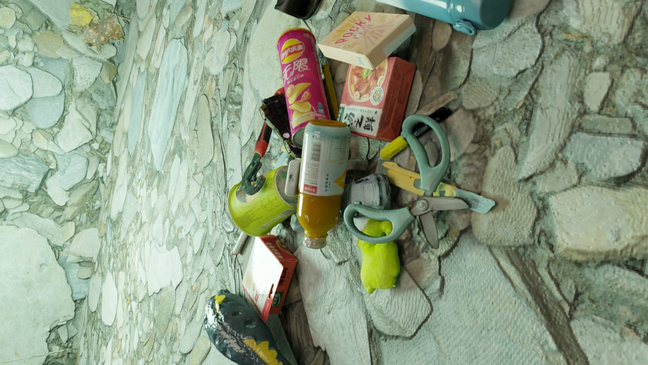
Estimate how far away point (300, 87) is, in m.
0.753
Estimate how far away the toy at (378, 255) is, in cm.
63.9
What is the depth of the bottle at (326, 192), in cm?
68.4
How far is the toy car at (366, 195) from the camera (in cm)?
67.2
